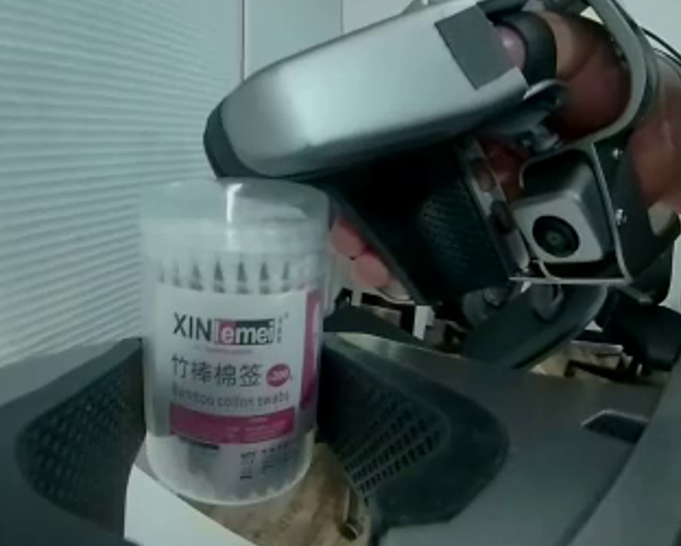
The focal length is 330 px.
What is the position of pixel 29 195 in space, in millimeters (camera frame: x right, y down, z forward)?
(-469, -94, 346)

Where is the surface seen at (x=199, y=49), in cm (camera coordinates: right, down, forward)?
(-30.6, -52.5, 60.4)

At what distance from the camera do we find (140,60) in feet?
1.517

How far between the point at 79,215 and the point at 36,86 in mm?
239

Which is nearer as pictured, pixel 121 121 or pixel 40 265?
pixel 40 265

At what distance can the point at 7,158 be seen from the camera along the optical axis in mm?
293

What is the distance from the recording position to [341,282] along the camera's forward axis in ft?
7.591

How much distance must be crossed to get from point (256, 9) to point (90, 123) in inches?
26.76

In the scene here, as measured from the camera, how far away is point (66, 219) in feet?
1.389

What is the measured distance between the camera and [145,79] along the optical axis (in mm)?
489

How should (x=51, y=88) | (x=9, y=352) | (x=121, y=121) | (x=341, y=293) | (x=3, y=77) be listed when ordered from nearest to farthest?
1. (x=3, y=77)
2. (x=51, y=88)
3. (x=9, y=352)
4. (x=121, y=121)
5. (x=341, y=293)

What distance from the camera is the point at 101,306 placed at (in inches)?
21.53

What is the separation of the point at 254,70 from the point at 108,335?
0.823 meters

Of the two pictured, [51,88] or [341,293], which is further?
[341,293]

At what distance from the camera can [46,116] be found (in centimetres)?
33.0

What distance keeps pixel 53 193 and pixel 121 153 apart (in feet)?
0.521

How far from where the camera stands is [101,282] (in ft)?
1.748

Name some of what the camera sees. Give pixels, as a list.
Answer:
- clear cotton swab container [228,370]
